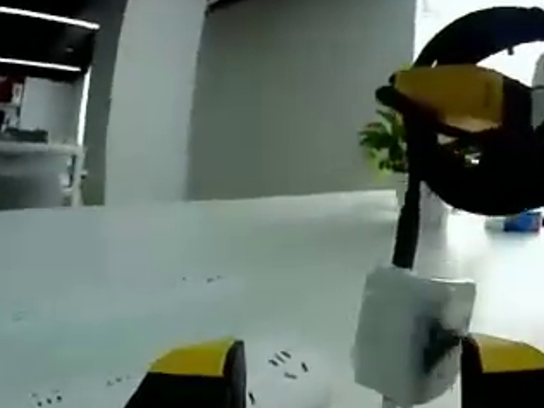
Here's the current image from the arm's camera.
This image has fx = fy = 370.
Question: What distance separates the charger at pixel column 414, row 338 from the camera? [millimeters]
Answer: 102 mm.

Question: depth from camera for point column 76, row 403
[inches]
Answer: 5.5 in.

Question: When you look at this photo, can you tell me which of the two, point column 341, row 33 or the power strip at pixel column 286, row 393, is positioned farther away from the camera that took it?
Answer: Point column 341, row 33.

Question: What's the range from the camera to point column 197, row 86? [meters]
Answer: 3.732 m.

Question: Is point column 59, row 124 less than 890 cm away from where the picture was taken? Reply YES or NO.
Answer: YES.

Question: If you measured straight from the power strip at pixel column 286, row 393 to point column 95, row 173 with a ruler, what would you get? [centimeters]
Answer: 273.1 cm.

